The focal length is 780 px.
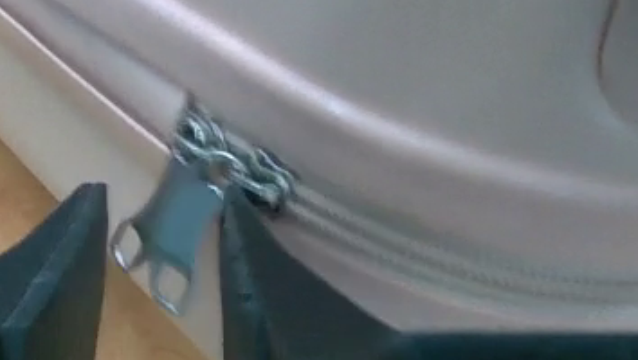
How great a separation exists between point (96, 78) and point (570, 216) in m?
0.10

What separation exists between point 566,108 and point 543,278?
3.3 cm

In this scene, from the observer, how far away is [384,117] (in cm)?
12.9

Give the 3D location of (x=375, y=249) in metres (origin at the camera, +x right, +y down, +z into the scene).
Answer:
(0.009, 0.012, 0.143)

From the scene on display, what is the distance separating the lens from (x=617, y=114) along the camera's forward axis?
0.12 m

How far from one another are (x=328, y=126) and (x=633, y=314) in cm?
6.1

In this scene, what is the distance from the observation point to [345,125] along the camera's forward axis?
0.13 meters

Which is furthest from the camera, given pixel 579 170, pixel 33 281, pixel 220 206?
pixel 220 206

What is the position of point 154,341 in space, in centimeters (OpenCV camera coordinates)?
(-6.9, 6.7, 32.3)

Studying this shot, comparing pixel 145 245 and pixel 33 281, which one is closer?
pixel 33 281

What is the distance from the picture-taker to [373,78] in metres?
0.13

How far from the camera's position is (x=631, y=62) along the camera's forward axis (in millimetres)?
113

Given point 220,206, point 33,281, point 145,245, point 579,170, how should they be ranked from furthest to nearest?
1. point 145,245
2. point 220,206
3. point 579,170
4. point 33,281

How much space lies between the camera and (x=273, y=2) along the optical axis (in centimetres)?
13.3

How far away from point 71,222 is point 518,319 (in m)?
0.08

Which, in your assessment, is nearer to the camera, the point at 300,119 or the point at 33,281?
the point at 33,281

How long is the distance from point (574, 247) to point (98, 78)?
105 mm

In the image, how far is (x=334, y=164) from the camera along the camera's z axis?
0.14 metres

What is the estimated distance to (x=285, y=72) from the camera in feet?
0.45

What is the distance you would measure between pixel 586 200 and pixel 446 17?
0.116ft

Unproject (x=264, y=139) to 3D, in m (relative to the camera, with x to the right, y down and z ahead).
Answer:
(-0.011, -0.008, 0.144)

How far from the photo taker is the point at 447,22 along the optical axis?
0.385ft
